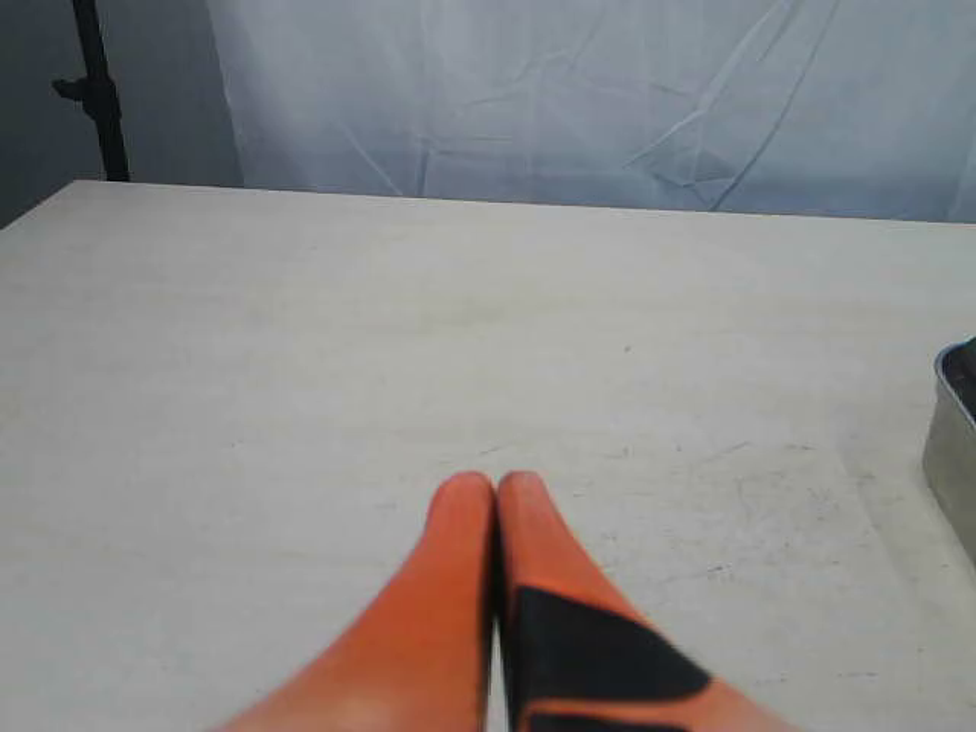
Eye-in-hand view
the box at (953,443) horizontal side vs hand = right
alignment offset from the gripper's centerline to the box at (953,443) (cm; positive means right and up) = [21.6, -10.0]
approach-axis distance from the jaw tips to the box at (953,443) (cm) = 21.1
